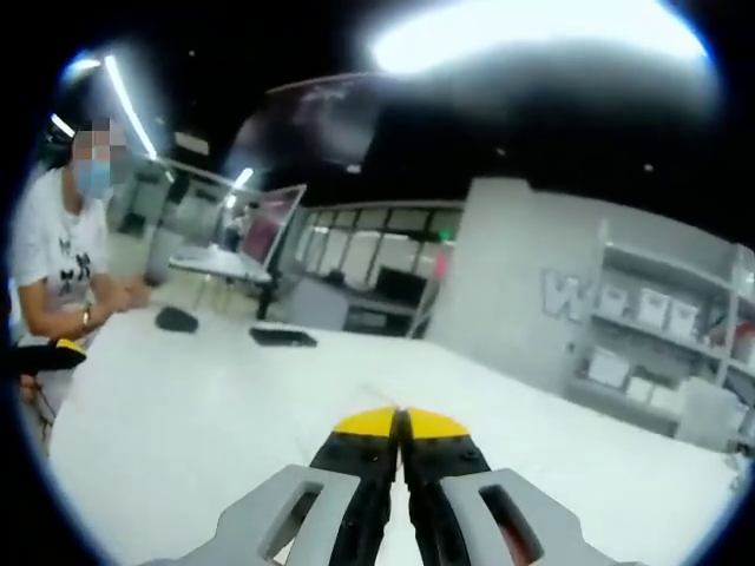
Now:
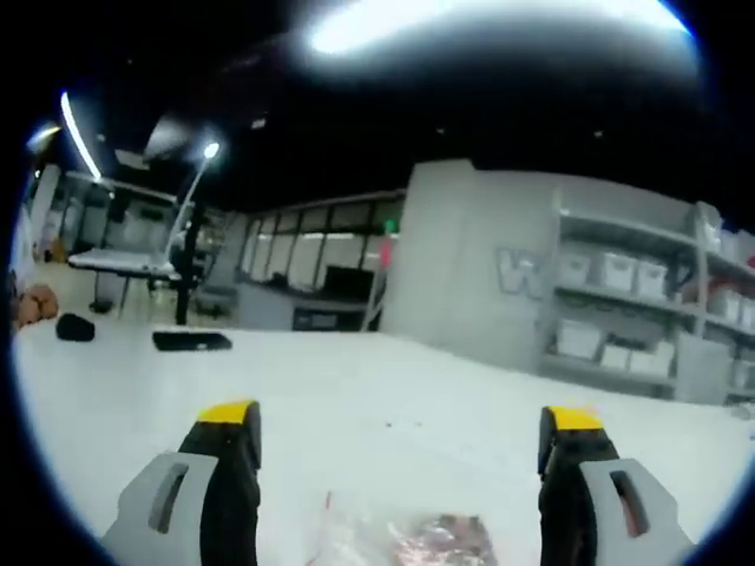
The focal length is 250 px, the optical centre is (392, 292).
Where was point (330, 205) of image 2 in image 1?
[389, 208]
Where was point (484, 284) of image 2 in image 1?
[528, 304]
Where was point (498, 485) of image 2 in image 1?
[501, 463]
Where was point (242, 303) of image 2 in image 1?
[299, 296]
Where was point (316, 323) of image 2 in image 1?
[366, 321]
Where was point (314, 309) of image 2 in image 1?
[366, 308]
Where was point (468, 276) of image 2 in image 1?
[515, 294]
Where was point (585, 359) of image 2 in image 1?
[613, 388]
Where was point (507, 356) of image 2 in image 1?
[540, 376]
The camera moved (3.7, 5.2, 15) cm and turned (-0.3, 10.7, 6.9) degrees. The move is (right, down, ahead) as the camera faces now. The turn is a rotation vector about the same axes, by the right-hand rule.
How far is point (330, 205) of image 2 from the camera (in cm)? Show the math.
In image 1: (389, 208)
Lens distortion: small
Corrected for the turn = (389, 208) rotated by (0.3, -10.7, -6.9) degrees = (331, 208)
Shift in y = 208 - 205 = 3 px, too small to triangulate
Depth: about 452.2 cm
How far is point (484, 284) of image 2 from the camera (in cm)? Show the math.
In image 1: (528, 304)
Lens distortion: too large to triangulate
Depth: about 277.6 cm
